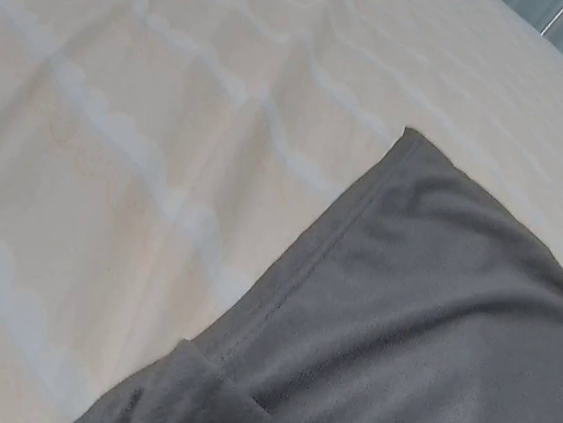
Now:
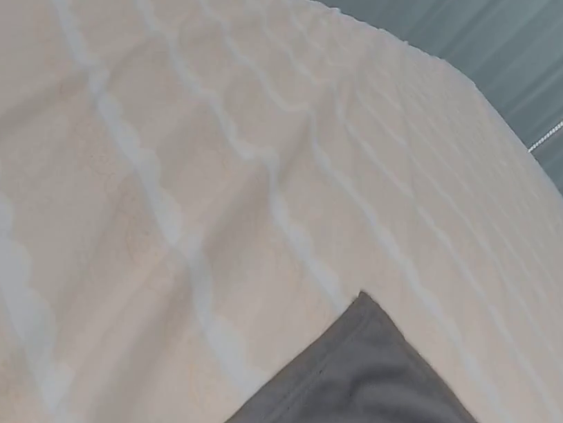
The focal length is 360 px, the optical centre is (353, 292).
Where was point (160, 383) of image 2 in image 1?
[259, 191]
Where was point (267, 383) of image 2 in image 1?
[344, 192]
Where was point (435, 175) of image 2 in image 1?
[450, 49]
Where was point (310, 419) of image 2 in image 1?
[387, 216]
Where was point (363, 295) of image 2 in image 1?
[408, 130]
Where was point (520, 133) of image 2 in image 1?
[527, 17]
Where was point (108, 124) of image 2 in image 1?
[162, 32]
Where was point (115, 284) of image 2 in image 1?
[205, 129]
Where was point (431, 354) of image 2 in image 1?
[478, 180]
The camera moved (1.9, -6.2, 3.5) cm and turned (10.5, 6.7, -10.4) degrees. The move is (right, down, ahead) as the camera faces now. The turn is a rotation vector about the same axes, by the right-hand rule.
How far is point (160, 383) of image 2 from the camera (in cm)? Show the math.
Same point in image 1: (259, 191)
Lens distortion: too large to triangulate
Estimated depth ≈ 12.9 cm
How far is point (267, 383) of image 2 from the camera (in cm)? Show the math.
Same point in image 1: (344, 192)
Lens distortion: small
Corrected for the turn = (344, 192) rotated by (-10.5, -6.7, 10.4) degrees = (315, 256)
Shift in y = 256 − 383 = -127 px
Pixels from centre = 256 − 292 = -36 px
Depth = (focal length × move down − pixels from centre × move ahead) / shift = (360 × (-6.2) − (-36) × 3.5) / (-127) = (-2232 − (-126)) / (-127) = -2106 / (-127) = 16.6 cm
